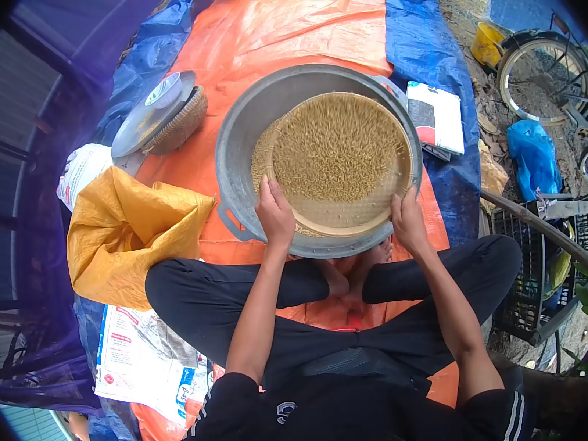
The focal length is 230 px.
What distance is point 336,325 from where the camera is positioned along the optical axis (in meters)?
0.634

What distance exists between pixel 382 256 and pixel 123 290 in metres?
0.701

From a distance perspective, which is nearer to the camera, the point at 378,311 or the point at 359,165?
the point at 359,165

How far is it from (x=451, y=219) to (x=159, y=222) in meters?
0.841

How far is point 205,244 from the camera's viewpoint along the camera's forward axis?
2.397 ft

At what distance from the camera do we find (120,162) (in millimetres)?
697

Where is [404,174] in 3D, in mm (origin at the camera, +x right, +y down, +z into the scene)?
(211, -87, 390)

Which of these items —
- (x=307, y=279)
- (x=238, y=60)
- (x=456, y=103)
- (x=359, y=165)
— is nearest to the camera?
(x=359, y=165)

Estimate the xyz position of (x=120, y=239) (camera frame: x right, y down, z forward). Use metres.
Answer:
(-0.519, 0.057, 0.531)

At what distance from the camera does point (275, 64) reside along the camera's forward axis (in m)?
0.738

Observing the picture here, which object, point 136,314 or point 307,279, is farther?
point 136,314

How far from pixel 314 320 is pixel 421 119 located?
0.753 m

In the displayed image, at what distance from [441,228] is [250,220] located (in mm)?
570

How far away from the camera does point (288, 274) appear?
1.775 feet

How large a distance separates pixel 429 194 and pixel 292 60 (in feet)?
2.346

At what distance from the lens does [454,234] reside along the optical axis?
0.578m

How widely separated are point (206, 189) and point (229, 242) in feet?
0.648

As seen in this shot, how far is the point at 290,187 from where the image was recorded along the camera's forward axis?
0.431m

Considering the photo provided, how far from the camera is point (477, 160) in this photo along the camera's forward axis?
0.553 meters

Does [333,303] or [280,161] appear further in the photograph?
[333,303]

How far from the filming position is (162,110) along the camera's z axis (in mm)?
752

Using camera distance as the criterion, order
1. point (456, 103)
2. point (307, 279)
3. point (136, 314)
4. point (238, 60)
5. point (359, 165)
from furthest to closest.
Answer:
1. point (238, 60)
2. point (136, 314)
3. point (456, 103)
4. point (307, 279)
5. point (359, 165)

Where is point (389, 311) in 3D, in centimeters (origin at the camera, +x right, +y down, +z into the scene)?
(30.4, 28.7, 63.0)
